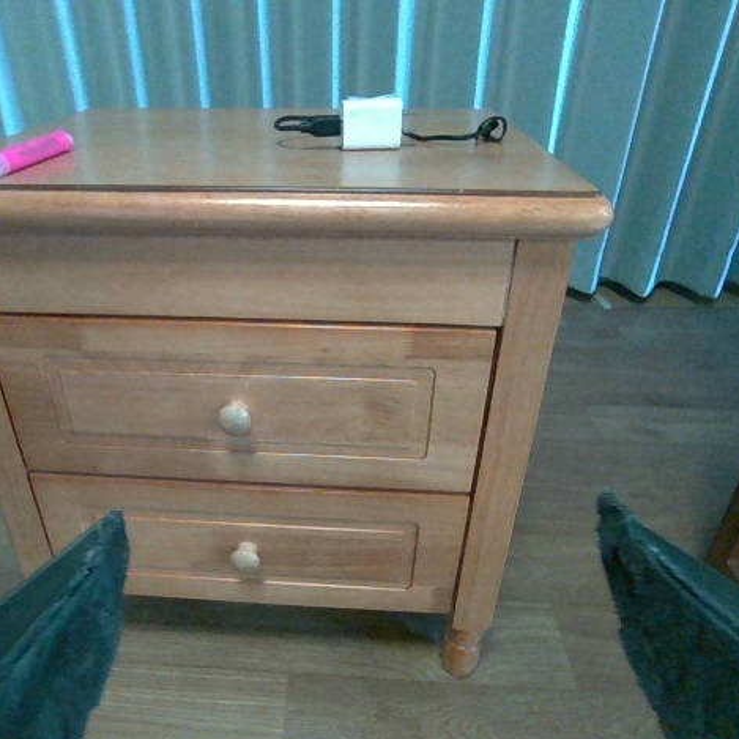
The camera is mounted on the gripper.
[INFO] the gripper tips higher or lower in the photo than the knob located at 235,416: lower
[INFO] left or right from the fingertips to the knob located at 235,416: left
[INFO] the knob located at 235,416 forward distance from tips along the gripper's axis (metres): 0.312
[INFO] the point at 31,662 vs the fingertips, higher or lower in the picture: lower
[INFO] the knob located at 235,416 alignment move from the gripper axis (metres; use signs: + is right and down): -0.058, 0.181
